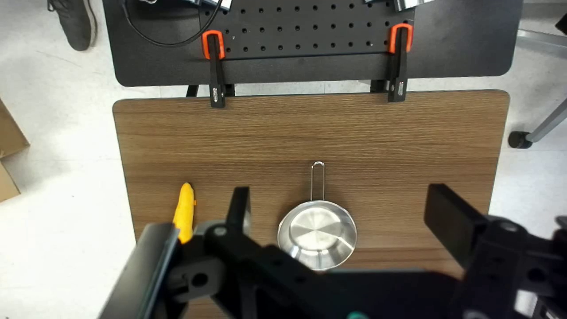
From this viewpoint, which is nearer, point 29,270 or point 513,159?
point 513,159

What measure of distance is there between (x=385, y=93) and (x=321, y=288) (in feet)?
1.489

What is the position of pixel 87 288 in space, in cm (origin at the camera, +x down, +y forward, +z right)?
(58.5, 148.9, -90.4)

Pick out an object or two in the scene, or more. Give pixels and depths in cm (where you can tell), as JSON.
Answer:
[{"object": "small green disc", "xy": [357, 315]}, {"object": "smooth grey slab", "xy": [137, 274], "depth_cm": 9.2}]

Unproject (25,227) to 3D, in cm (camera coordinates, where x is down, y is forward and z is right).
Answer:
(28.8, 139.6, -111.2)

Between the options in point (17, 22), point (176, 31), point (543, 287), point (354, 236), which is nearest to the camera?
point (543, 287)

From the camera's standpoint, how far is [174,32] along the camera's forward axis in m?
0.460

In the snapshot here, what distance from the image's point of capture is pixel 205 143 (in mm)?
528

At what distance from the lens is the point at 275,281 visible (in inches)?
3.30

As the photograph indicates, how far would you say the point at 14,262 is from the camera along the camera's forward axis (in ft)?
4.784

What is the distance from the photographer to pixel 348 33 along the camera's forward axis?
1.469 feet

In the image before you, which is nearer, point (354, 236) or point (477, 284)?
point (477, 284)

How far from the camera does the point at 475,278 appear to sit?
0.085 meters

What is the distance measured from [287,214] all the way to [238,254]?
0.457m

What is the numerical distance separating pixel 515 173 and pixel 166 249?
1452mm

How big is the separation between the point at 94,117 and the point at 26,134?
0.287 m

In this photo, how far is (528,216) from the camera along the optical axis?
1.288 metres

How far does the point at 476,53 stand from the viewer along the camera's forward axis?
1.529 feet
